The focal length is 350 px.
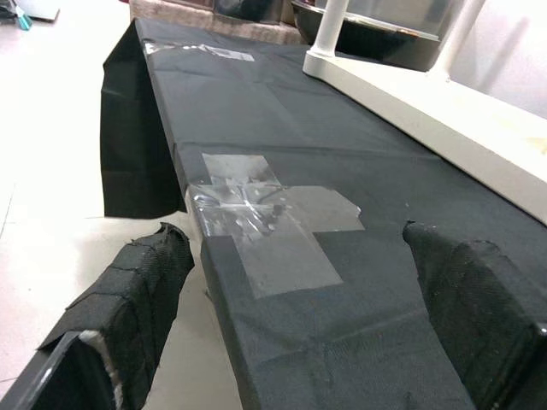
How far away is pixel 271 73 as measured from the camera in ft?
1.863

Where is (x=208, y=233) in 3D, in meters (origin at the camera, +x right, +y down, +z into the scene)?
(-0.041, 0.018, 0.211)

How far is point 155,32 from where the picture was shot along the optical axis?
0.623m

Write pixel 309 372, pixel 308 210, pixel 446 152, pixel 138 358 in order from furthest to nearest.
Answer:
pixel 446 152
pixel 308 210
pixel 309 372
pixel 138 358

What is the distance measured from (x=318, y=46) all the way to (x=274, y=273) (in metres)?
0.523

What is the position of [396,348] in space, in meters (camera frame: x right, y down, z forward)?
(0.058, 0.070, 0.168)

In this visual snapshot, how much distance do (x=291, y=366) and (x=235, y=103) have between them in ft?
1.080

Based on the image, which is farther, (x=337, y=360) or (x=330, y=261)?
(x=330, y=261)

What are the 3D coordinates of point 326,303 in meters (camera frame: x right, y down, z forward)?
(0.027, 0.053, 0.184)

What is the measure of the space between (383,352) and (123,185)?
0.842 m

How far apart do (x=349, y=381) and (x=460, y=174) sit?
32.6cm

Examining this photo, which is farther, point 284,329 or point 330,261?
point 330,261

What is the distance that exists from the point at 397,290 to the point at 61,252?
106.1cm

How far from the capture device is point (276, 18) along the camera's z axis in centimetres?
117.0

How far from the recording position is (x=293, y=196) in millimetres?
270

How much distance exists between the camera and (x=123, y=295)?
0.067 meters

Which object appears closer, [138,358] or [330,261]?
[138,358]

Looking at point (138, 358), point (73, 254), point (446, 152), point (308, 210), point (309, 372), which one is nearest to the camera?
point (138, 358)

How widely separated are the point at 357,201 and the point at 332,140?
0.123 m

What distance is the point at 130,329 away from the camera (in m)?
0.068

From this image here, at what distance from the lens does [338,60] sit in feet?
2.062

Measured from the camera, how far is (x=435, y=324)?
8.8 cm

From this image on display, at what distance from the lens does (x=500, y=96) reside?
2.827 feet
